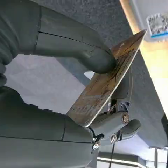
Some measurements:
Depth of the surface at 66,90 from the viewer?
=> 218.0 cm
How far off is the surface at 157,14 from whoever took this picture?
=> 12.7 cm
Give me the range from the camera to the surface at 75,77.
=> 184.6 cm
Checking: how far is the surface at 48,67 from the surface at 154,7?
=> 176.2 cm
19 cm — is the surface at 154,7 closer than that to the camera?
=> Yes
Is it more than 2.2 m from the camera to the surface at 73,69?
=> No
